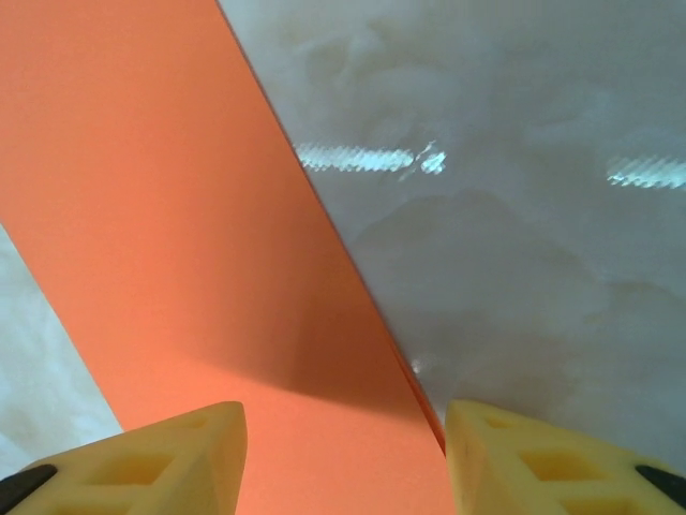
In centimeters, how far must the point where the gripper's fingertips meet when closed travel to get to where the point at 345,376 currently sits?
1.1

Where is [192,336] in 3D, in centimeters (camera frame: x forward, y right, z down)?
(11.3, -4.1, 2.0)

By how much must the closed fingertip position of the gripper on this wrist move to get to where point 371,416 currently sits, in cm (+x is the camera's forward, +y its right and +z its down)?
(0.7, 0.6, 0.2)

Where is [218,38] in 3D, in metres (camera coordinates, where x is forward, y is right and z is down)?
(0.088, -0.026, -0.047)

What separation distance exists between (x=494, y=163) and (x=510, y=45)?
20mm

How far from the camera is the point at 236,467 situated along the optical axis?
0.285ft

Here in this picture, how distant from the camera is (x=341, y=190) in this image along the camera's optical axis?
0.09 meters

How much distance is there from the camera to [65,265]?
4.82 inches

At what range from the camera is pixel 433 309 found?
0.09 meters

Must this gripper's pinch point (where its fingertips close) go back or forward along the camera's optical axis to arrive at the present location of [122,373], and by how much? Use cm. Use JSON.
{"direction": "forward", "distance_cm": 3.4}

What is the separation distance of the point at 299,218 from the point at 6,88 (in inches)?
3.55

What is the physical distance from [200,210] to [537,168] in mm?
73

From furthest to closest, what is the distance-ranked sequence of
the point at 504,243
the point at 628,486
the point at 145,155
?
1. the point at 145,155
2. the point at 504,243
3. the point at 628,486

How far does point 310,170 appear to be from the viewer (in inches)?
3.50

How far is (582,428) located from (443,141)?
0.208 feet

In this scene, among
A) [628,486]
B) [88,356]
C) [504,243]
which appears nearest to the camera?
[628,486]

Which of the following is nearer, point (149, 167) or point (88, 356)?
point (149, 167)

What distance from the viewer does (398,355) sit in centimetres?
9.3

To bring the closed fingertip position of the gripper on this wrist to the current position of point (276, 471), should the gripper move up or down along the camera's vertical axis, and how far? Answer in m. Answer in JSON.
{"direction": "down", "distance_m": 0.023}

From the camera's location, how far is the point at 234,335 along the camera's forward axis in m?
0.11

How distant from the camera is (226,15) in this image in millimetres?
86

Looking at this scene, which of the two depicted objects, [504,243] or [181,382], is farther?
[181,382]

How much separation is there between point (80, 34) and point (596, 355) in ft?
0.44

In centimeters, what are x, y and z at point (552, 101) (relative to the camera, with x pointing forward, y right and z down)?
(7.1, 3.5, -2.7)

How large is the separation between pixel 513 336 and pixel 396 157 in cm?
4.2

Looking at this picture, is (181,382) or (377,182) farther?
(181,382)

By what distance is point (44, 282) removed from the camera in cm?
12.8
